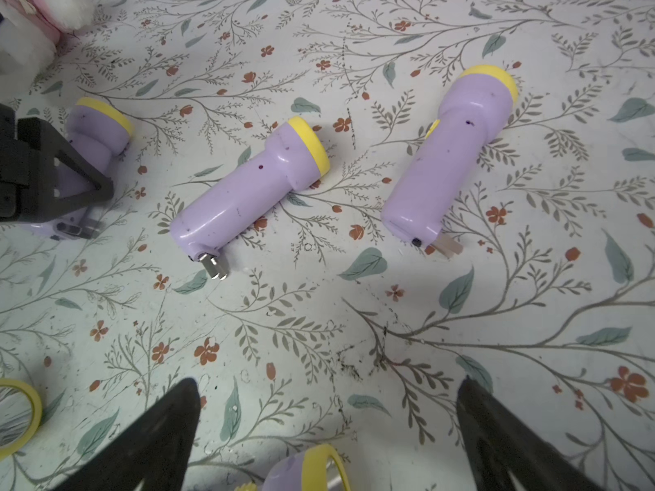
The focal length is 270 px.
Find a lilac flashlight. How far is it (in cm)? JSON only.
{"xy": [475, 108], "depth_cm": 18.1}
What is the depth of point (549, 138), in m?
0.207
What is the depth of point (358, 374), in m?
0.167
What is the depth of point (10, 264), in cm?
24.9
